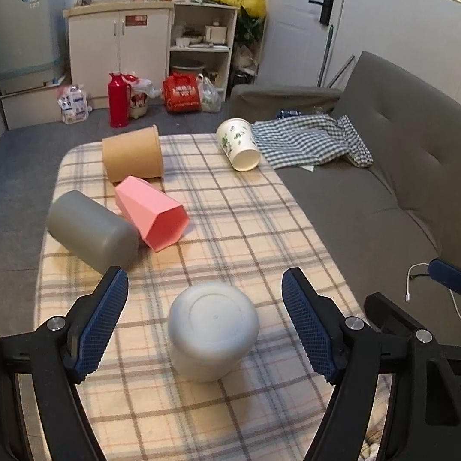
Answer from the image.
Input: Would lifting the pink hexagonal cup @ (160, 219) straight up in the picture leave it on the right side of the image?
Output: no
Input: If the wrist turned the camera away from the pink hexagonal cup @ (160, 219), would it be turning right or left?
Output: right
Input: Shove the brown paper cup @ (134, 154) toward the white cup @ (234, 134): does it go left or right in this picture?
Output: right
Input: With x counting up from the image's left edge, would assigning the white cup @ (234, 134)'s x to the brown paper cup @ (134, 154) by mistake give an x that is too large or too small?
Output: too large
